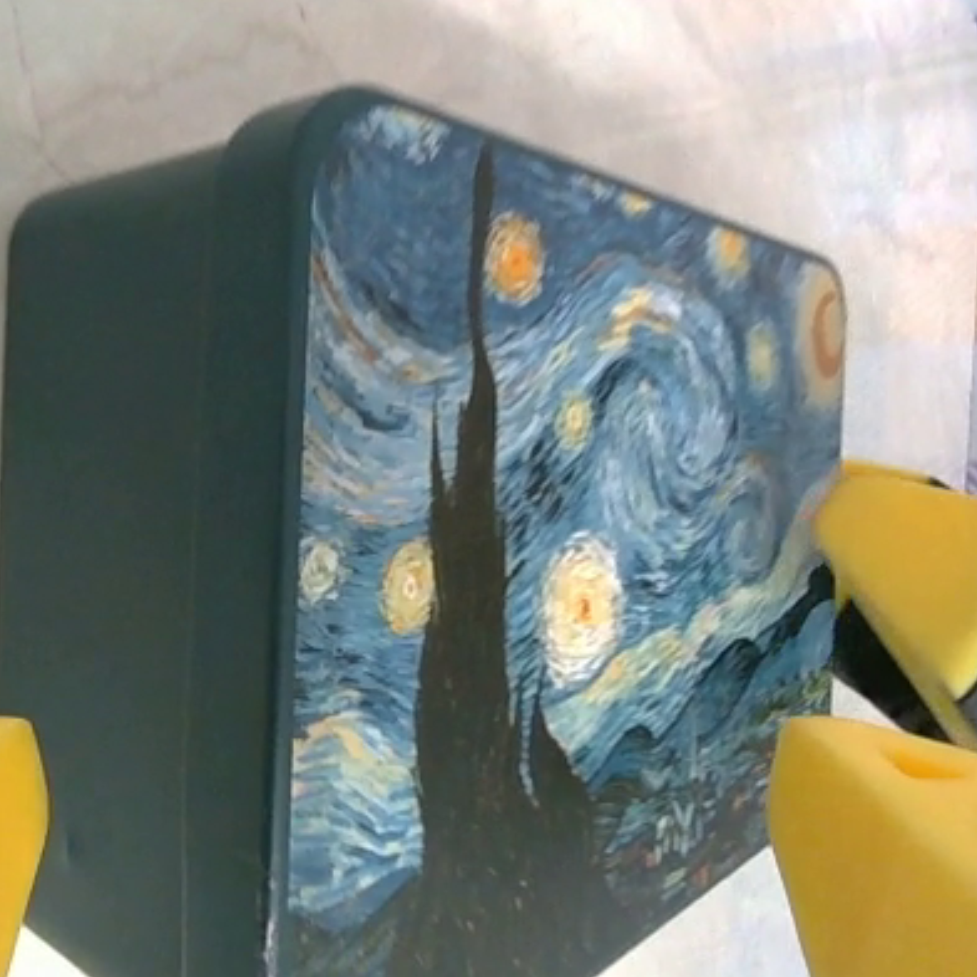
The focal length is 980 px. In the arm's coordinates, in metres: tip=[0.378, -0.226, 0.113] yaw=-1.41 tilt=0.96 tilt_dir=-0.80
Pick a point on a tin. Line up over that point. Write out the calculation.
Tin: pixel (438, 625)
Spot straight below the gripper: (249, 728)
Error right in the picture ≈ 0.027 m
Error up in the picture ≈ 0.009 m
Picture right, in the arm's axes = (cos(yaw), sin(yaw)) = (cos(-1.41), sin(-1.41)) = (0.160, -0.987)
Picture up, in the arm's axes = (-sin(yaw), cos(yaw)) = (0.987, 0.160)
Move = error right × picture right + error up × picture up = 0.027 × (0.160, -0.987) + 0.009 × (0.987, 0.160) = (0.013, -0.025) m
New position = tip + move = (0.378, -0.226) + (0.013, -0.025) = (0.391, -0.251) m
Length of the move = √(0.013² + (-0.025)²) = 0.028 m
Lined up before moving (within 0.02 m)? 0.028 ≥ 0.02, so no
